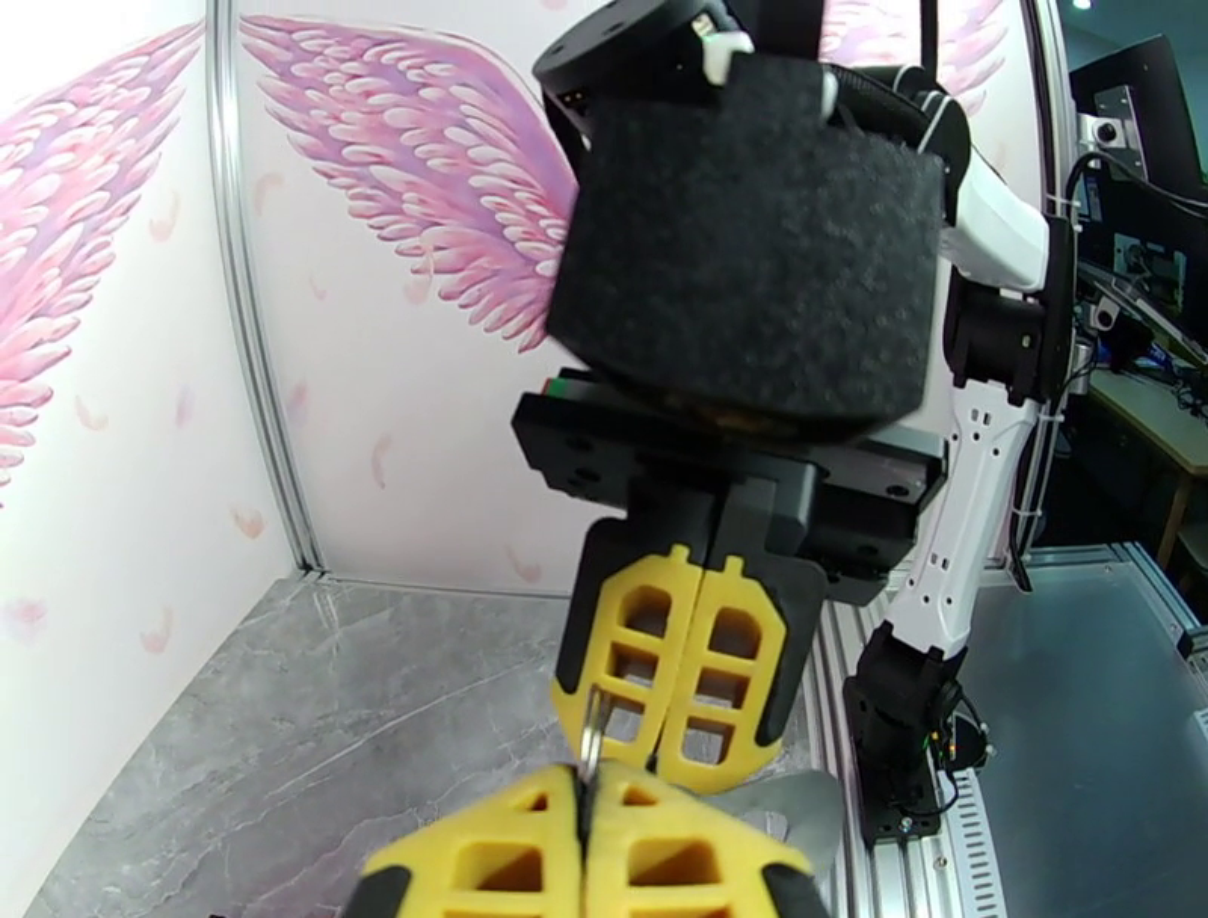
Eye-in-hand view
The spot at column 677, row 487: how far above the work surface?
0.397 metres.
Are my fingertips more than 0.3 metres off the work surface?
Yes.
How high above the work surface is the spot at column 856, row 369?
0.441 metres.
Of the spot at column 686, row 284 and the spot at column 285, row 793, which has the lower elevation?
The spot at column 285, row 793.
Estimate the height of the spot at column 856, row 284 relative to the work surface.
0.449 metres.
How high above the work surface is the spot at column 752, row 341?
0.444 metres.
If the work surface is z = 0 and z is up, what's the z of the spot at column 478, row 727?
0.000 metres.
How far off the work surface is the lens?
0.459 metres.
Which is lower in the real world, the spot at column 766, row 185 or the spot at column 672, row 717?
The spot at column 672, row 717.
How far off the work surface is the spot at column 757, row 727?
0.357 metres.
